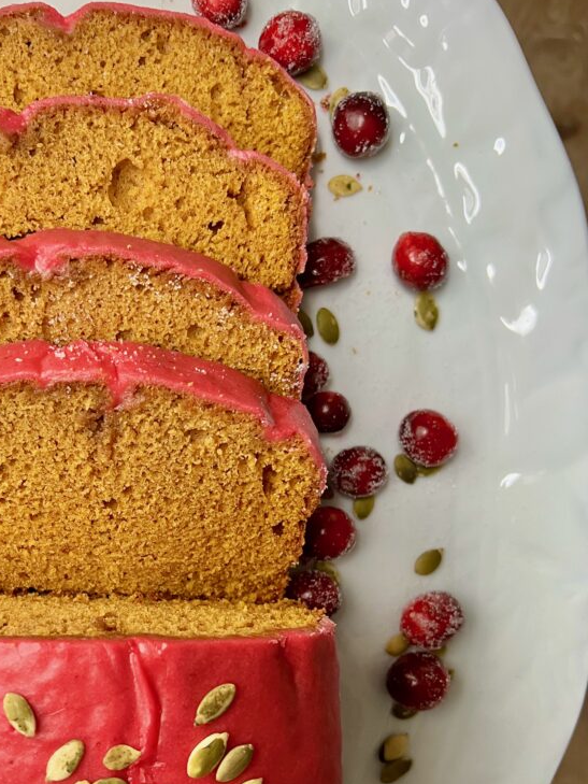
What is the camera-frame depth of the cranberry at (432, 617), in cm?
26.6
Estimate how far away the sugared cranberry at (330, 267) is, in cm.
26.7
